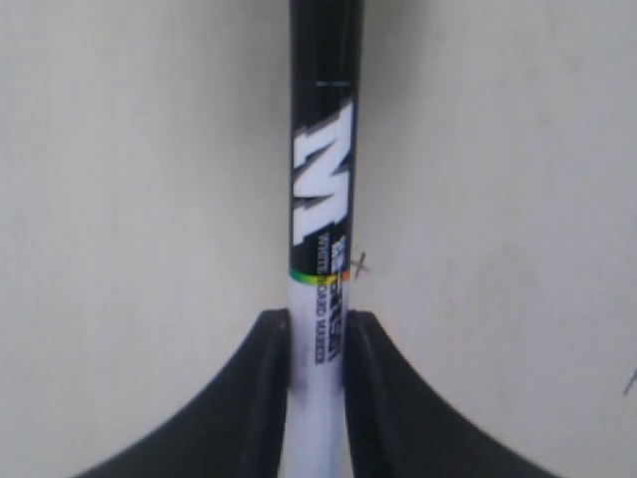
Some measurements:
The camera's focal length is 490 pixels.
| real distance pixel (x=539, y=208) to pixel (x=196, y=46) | 11.3 cm |
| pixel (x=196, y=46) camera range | 13.8 cm |
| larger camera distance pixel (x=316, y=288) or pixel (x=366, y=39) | pixel (x=366, y=39) |
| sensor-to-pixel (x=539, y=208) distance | 15.2 cm |
